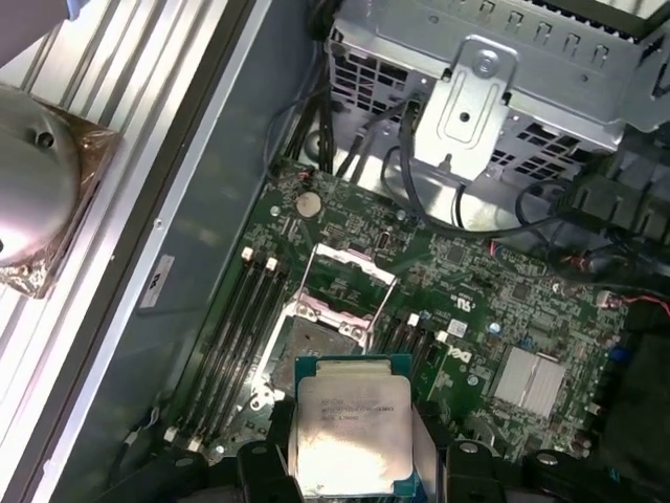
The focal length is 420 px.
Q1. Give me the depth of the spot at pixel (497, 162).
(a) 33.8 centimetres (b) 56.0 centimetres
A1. a

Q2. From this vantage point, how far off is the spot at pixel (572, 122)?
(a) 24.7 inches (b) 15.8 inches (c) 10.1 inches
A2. c

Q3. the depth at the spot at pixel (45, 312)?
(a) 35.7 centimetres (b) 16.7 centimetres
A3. a

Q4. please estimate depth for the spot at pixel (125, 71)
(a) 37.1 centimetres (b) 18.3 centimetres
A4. a

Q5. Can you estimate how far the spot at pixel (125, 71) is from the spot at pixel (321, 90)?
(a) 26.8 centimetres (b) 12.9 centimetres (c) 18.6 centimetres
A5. c

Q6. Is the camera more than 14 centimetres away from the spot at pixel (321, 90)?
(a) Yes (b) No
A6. a

